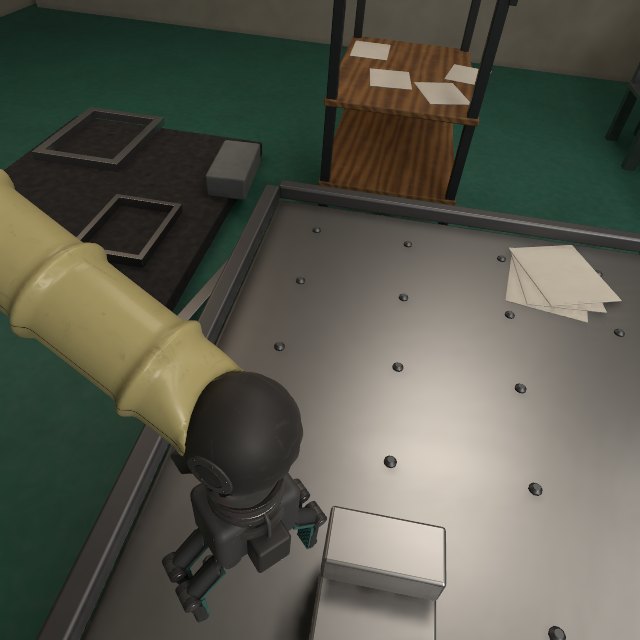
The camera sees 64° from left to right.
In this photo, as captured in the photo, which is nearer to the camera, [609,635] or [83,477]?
[609,635]

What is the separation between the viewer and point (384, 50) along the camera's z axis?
2.699 metres

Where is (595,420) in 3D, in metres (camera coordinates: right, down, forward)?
(0.501, 0.183, 0.937)

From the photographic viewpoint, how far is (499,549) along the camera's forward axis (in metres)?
0.752

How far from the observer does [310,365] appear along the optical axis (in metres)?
0.986

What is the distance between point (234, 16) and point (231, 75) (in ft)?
4.337

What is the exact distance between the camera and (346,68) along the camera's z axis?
96.93 inches

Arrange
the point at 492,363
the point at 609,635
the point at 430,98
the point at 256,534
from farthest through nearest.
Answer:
the point at 430,98 → the point at 492,363 → the point at 609,635 → the point at 256,534

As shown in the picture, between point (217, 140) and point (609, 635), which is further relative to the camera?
point (217, 140)

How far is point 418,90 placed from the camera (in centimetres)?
231.3

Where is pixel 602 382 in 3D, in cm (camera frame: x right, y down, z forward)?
(55.2, 12.2, 100.6)

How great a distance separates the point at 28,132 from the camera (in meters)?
3.463

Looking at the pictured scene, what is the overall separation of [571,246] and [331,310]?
68.8 cm

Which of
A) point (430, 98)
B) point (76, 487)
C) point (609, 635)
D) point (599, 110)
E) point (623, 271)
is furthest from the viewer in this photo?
point (599, 110)

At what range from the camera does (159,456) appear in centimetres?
80.2

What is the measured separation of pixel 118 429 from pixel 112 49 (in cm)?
431.1

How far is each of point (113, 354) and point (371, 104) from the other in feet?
6.778

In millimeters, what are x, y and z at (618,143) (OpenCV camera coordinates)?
(2332, -1379, 4022)

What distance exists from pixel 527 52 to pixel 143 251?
461.8cm

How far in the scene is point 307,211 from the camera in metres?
1.383

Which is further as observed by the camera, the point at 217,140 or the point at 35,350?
the point at 217,140

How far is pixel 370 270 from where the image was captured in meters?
1.214

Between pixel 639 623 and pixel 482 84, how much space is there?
6.230 feet
